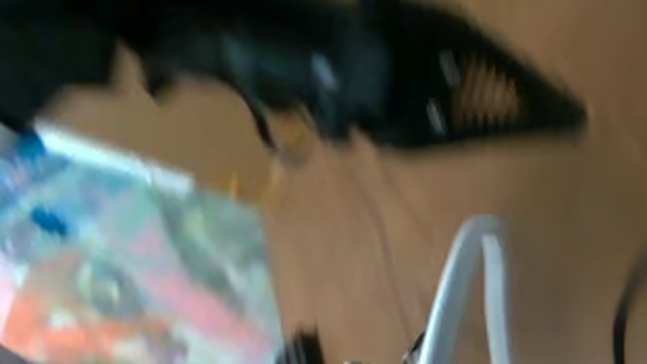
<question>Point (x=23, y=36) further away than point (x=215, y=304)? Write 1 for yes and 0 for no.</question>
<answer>0</answer>
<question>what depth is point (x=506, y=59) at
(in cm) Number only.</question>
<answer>27.3</answer>
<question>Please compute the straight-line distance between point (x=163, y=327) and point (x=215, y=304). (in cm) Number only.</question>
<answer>10.0</answer>
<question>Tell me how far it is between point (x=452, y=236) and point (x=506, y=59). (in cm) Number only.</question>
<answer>35.0</answer>
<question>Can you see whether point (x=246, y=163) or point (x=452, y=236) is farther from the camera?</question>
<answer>point (x=246, y=163)</answer>
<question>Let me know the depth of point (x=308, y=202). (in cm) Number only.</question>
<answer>91.7</answer>
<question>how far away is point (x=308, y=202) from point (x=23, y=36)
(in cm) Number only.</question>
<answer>65.8</answer>
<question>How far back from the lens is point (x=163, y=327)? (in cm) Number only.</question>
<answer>122.2</answer>
